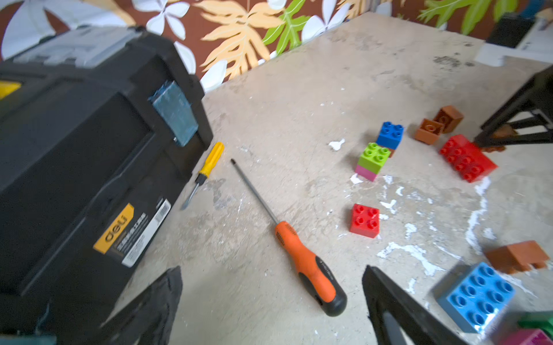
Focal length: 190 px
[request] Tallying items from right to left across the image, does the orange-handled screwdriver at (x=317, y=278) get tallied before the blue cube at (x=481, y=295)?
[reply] no
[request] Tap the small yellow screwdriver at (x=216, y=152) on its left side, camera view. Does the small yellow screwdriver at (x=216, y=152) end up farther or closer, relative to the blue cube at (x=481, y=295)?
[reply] closer
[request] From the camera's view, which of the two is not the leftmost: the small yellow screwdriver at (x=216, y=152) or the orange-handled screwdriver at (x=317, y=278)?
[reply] the orange-handled screwdriver
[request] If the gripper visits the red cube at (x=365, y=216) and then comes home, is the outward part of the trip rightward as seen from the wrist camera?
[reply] yes
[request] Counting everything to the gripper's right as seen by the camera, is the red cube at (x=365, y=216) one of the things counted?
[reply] yes
